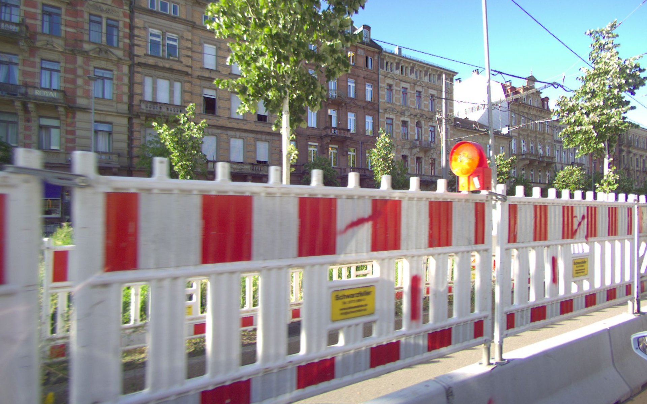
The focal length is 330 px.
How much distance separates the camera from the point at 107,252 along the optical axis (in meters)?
2.84

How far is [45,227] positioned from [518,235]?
93.6ft

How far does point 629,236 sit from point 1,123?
3163 cm

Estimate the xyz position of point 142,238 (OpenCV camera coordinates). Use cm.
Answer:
(-628, 111, 1136)

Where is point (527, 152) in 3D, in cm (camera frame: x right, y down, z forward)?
(2973, -746, 4899)

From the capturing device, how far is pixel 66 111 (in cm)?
2332

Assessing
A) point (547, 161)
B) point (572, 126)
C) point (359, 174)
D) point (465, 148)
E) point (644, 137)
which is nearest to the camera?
point (572, 126)

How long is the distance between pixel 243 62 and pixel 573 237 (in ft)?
9.34

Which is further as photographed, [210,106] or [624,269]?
[624,269]

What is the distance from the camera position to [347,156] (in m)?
34.9

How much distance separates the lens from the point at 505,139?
4870 cm

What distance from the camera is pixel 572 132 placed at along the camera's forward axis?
9854 mm

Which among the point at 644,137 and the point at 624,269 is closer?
the point at 624,269

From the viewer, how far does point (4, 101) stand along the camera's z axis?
21.7 m

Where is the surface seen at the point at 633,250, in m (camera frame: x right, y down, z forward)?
(3.04, 0.43, 3.28)

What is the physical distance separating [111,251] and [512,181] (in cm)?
4679

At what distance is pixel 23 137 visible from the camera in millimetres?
22160

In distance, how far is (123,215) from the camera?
2373 cm

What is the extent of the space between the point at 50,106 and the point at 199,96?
1146 inches

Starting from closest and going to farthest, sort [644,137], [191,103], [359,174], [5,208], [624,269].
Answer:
[191,103], [624,269], [5,208], [359,174], [644,137]

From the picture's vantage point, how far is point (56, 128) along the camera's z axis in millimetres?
23282

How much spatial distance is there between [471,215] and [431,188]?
40739 millimetres
